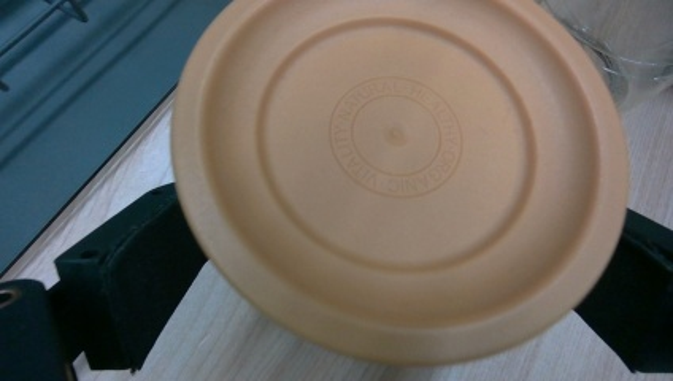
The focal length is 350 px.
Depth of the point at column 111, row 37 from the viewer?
152 millimetres.
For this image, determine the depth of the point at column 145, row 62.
151 millimetres.
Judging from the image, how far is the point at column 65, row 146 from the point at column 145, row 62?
48 millimetres.
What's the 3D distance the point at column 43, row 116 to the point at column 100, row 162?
31 millimetres.
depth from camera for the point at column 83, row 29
153 millimetres.
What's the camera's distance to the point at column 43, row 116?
140 millimetres.
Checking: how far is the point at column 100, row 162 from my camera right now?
139 millimetres.
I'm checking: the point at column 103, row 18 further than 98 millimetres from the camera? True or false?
True.
